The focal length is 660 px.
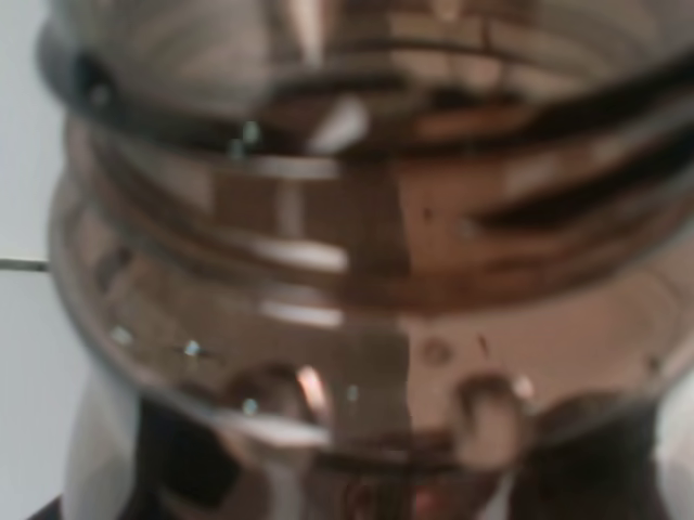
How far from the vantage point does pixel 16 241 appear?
308 mm
